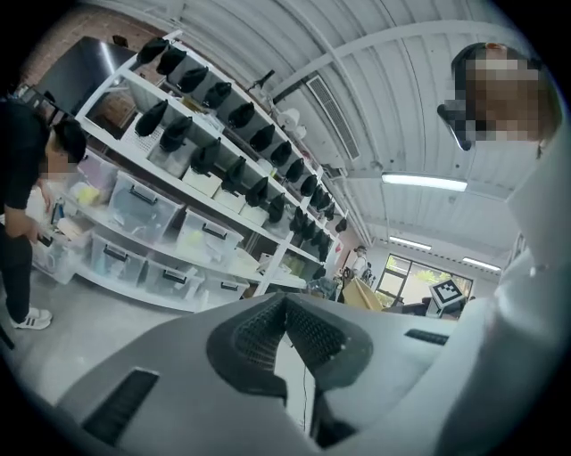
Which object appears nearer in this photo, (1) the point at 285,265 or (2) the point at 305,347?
(2) the point at 305,347

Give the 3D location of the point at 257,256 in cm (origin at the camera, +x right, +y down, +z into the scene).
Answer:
(-38.4, 43.0, 188.8)

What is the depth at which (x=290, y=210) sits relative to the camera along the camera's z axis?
1.29 meters

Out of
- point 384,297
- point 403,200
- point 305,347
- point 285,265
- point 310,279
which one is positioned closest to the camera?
point 305,347

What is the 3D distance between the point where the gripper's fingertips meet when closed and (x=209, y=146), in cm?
94.3

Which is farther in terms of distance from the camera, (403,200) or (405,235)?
(405,235)

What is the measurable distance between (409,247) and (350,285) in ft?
19.02

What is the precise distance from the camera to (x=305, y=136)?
177.8cm

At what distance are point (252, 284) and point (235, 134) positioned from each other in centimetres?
180.1

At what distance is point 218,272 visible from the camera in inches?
43.16

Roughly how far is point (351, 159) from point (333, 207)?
83.7 centimetres

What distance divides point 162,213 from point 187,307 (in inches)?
30.50

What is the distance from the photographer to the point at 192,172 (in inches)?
28.59

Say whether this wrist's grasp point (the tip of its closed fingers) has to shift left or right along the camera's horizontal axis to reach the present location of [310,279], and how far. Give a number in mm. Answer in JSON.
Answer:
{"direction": "right", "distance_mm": 396}

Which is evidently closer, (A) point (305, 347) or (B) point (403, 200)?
(A) point (305, 347)

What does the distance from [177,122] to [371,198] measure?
353.7 cm

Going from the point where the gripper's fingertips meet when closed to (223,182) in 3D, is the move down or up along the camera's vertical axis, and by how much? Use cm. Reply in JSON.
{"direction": "up", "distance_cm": 37.0}

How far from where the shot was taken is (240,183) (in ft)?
2.95

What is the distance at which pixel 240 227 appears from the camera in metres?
1.68

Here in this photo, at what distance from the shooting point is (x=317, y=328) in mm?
71

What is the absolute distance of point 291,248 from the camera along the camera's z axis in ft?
4.80

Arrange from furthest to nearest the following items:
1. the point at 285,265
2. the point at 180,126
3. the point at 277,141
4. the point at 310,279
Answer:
the point at 310,279
the point at 285,265
the point at 277,141
the point at 180,126

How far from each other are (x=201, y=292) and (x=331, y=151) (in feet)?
7.85

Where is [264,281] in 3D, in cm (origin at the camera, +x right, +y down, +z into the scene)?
(-20.0, 56.2, 131.2)

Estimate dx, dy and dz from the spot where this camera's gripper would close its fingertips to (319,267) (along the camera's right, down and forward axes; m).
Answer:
(0.526, 0.555, 1.821)

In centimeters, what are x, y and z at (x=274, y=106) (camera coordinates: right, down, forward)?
(-13.0, -161.2, 143.2)

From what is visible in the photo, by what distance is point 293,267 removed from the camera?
194.2cm
